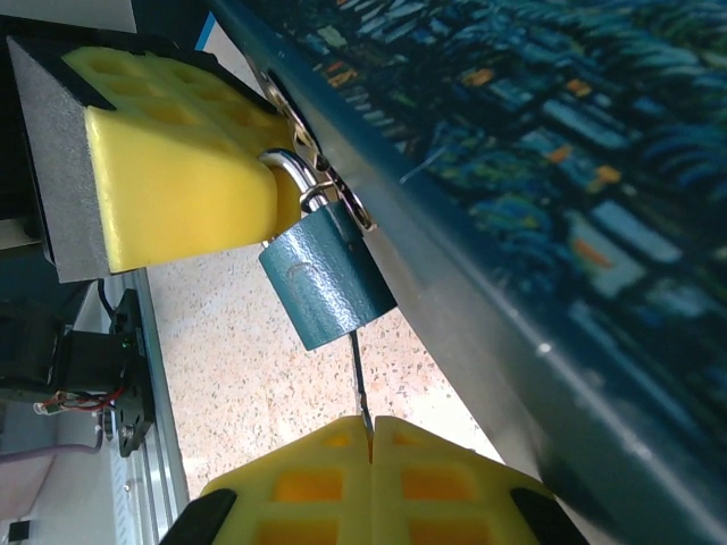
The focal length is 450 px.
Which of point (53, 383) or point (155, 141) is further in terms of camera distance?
point (53, 383)

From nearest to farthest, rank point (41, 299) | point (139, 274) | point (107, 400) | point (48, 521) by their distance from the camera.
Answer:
point (107, 400) < point (139, 274) < point (48, 521) < point (41, 299)

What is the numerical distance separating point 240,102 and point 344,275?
61 mm

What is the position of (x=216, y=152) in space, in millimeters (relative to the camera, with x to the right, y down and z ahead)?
(-30, -25, 89)

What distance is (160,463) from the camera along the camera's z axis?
15.42 inches

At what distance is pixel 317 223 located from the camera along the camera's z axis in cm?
8.5

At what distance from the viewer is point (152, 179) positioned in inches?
3.48

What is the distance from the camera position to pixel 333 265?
86mm

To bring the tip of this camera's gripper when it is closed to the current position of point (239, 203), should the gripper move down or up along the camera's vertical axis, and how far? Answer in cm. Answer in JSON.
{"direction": "up", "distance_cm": 5.0}

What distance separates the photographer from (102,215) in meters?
0.091

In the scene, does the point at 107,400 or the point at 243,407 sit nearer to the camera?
the point at 243,407

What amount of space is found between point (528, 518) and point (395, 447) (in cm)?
2.5

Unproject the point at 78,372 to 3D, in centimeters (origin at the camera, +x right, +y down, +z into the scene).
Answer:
(-28.3, 9.5, 43.6)

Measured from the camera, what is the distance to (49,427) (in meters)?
0.700

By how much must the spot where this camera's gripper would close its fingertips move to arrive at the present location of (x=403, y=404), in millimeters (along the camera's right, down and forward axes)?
(16, 24, 111)

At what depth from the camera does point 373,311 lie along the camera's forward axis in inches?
3.39

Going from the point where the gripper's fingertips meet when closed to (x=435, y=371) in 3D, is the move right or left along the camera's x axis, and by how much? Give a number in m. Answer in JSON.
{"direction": "right", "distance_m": 0.030}

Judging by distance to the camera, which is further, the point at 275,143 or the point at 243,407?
the point at 243,407

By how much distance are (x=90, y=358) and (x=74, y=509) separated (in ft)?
0.858

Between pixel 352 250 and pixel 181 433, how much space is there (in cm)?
35.3

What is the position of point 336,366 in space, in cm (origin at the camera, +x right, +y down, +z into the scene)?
(-1.6, 4.9, 24.5)

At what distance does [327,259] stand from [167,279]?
0.438 meters

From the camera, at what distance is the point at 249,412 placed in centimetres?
30.1

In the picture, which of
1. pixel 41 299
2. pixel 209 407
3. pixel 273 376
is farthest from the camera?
pixel 41 299

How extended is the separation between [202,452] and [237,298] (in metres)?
0.121

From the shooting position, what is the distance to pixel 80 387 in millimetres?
441

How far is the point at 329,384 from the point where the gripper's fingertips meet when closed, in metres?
0.156
